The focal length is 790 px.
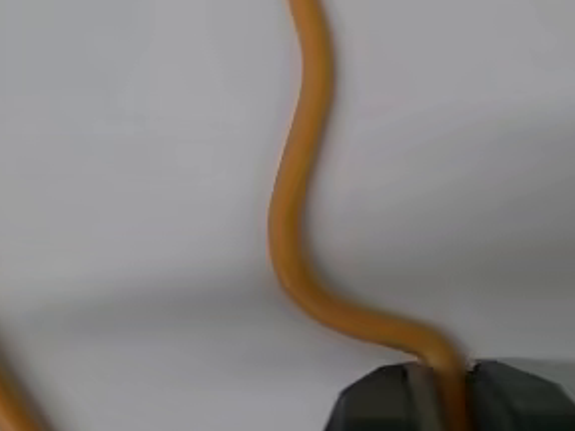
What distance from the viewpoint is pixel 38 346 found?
10.7 cm

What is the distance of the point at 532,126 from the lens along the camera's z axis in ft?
0.336

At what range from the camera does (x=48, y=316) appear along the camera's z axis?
0.352 feet

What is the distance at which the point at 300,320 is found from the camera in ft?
0.332

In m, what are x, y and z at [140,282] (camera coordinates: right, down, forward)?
(-0.019, 0.009, 0.106)

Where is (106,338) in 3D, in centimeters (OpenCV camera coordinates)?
(-2.4, 1.6, 10.5)

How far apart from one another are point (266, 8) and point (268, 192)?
0.083 ft

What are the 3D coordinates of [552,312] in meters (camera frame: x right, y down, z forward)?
(0.033, 0.012, 0.097)

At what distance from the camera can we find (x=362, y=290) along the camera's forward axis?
0.100 m

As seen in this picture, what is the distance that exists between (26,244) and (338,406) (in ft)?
0.173

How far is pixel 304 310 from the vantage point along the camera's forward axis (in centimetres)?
10.0

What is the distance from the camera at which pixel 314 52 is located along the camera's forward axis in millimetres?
107

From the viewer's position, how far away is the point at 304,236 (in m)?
0.103

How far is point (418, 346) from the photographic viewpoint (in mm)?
97

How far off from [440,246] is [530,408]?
0.098 feet

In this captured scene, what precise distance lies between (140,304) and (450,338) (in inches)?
1.60
